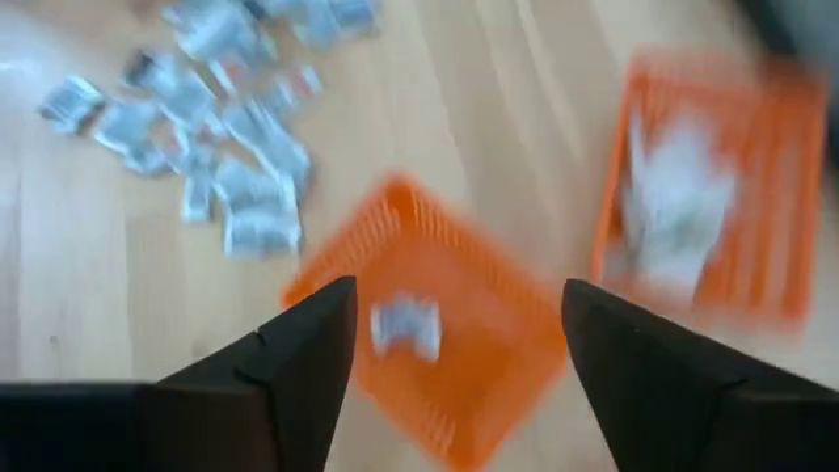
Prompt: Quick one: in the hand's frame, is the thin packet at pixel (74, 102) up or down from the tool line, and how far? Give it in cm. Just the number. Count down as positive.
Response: -3.5

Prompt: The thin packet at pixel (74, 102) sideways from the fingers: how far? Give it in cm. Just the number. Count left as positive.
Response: +31.9

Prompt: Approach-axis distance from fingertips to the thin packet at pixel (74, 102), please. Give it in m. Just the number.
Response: 0.297

